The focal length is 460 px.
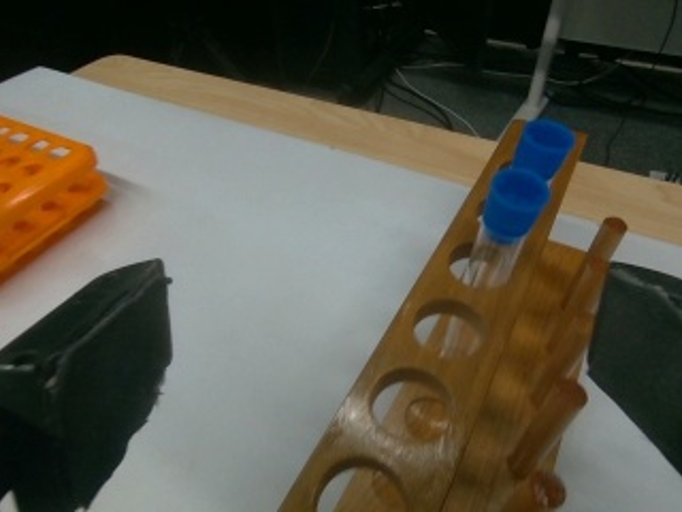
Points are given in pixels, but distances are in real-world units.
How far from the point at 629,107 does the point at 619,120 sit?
3.94 inches

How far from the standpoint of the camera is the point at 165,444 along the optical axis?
0.211m

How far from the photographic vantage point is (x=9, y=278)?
290mm

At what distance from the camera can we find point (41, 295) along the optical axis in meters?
0.279

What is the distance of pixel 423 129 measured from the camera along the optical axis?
0.428 meters

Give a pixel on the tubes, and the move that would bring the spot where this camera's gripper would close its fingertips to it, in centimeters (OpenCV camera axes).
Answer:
[516, 203], offset (4.4, -2.1, 2.2)

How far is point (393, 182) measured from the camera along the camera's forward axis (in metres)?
0.340

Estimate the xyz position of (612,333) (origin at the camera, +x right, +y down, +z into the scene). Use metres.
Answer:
(0.048, 0.014, 0.083)

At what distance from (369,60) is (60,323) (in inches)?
68.85

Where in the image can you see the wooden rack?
(412, 393)

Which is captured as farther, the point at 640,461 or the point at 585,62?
the point at 585,62

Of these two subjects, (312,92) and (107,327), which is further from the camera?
(312,92)

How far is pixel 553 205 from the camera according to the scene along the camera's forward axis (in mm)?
185

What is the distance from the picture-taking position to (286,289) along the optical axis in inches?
10.78

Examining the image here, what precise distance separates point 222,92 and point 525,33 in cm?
179.1

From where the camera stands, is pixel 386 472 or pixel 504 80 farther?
pixel 504 80

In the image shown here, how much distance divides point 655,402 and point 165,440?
0.657 feet

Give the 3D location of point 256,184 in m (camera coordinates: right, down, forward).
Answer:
(-0.063, -0.054, 0.347)

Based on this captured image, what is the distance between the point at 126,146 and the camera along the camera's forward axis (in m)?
0.394
